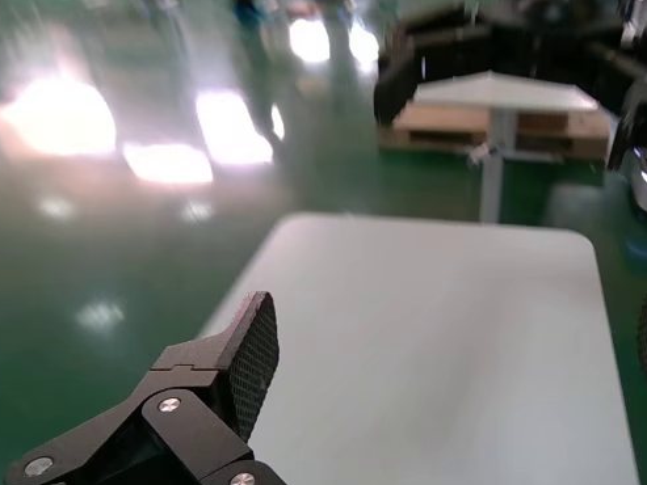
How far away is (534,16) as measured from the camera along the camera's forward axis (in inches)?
11.26

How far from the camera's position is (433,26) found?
0.317 m

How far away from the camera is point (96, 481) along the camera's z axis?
0.331 ft

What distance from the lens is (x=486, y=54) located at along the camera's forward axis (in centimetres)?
30.7

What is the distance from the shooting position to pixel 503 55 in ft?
1.013

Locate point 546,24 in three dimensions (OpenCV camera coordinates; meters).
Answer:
(0.114, -0.112, 0.284)

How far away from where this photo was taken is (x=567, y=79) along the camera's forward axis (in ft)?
0.986

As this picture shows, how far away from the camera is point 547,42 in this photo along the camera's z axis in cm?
28.8

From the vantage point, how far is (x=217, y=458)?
0.312 feet

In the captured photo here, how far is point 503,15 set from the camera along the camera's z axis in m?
0.297
